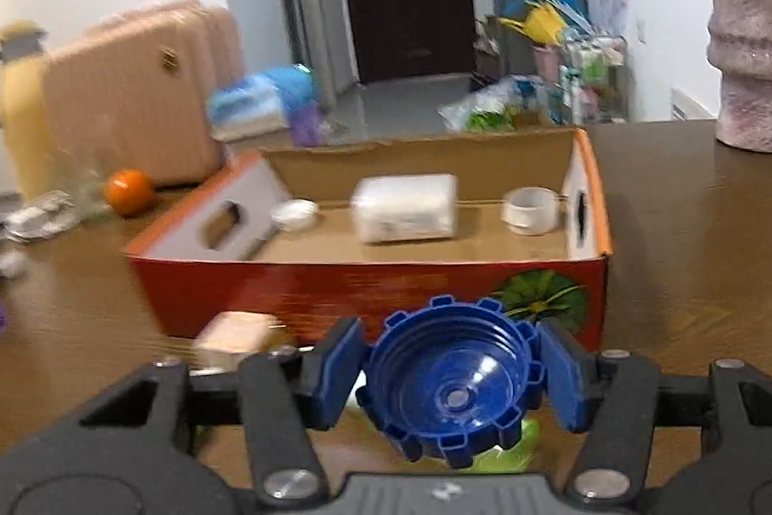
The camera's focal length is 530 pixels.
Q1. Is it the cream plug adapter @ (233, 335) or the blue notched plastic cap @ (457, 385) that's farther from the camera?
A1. the cream plug adapter

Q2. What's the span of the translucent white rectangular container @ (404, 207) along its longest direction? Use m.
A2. approximately 0.089 m

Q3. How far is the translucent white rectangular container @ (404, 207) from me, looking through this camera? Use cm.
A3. approximately 44.1 cm

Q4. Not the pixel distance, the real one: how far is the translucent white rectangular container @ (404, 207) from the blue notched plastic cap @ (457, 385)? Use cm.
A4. approximately 31.4 cm

